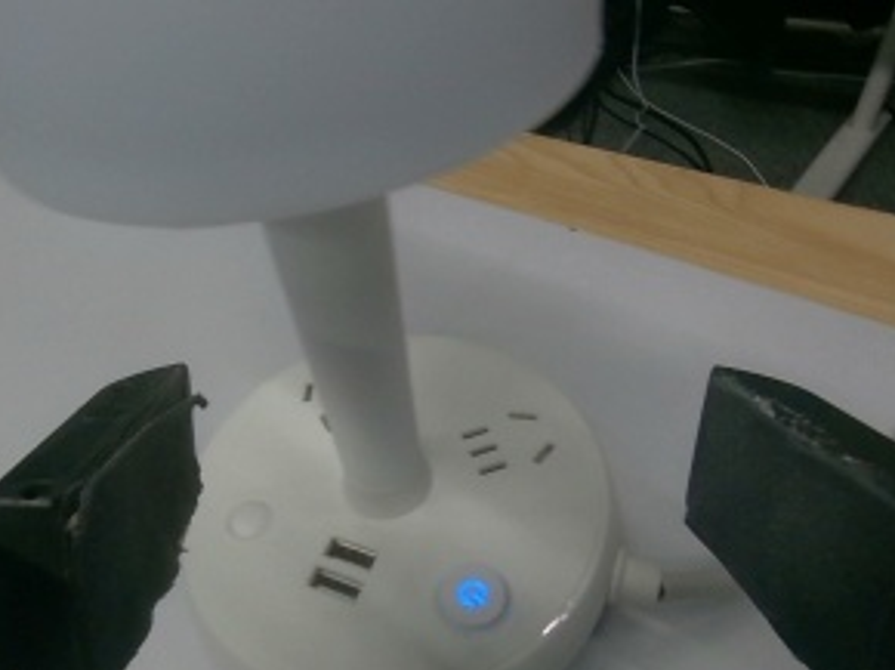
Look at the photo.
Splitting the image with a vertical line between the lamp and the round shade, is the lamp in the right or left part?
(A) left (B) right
B
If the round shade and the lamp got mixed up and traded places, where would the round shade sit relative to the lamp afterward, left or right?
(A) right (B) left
A
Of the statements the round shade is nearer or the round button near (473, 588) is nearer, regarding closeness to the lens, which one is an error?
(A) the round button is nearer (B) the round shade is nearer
A
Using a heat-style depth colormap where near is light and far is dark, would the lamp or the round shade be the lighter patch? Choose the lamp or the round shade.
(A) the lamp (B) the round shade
B
